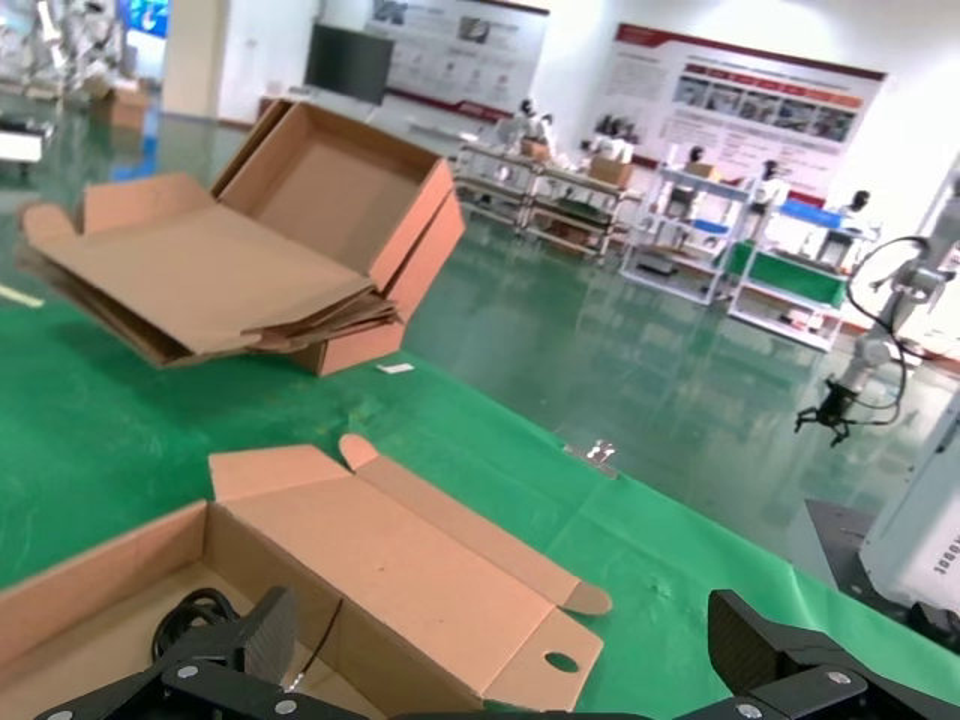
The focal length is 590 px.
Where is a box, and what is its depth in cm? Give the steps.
Position in the image: (452, 621)
Opposite edges: (35, 578), (569, 574)
Size in the image = √((569 − 35)² + (578 − 574)²) = 534 px
Actual size ≈ 39.7 cm
Distance from the camera = focal length × actual size ÷ size in the image = 590 × 39.7 ÷ 534 = 43.9 cm
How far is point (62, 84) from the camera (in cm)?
465.5
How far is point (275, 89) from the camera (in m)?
5.98
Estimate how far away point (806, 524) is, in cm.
165.3
